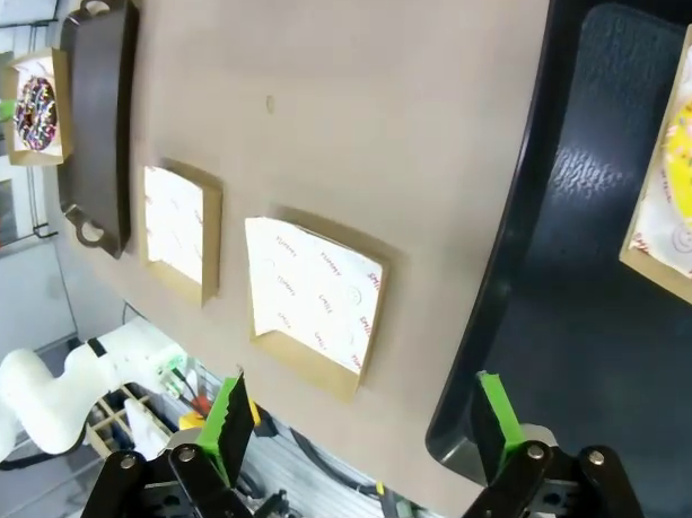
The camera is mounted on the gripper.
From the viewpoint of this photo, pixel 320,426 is 42.2 cm away.
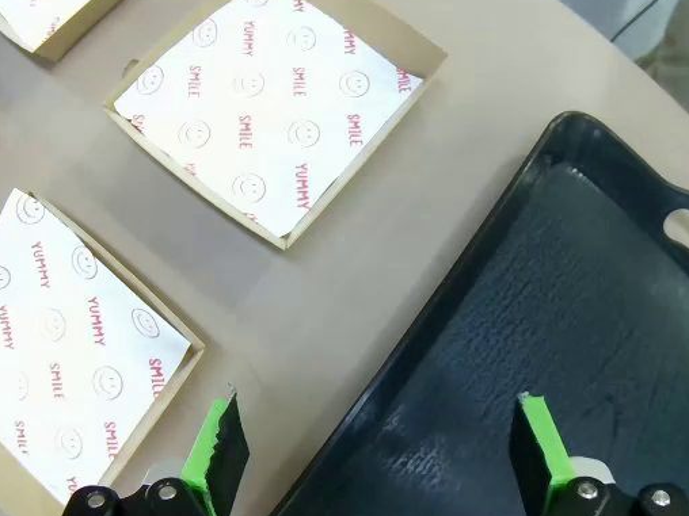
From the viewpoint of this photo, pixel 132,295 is 22.4 cm away.
